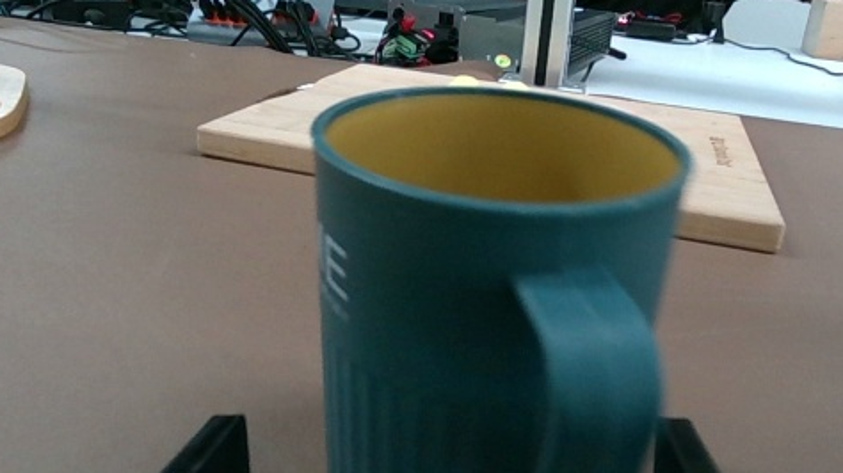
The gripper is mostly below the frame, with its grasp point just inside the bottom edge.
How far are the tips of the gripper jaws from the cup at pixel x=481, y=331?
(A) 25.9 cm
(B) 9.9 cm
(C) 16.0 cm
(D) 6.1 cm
(D)
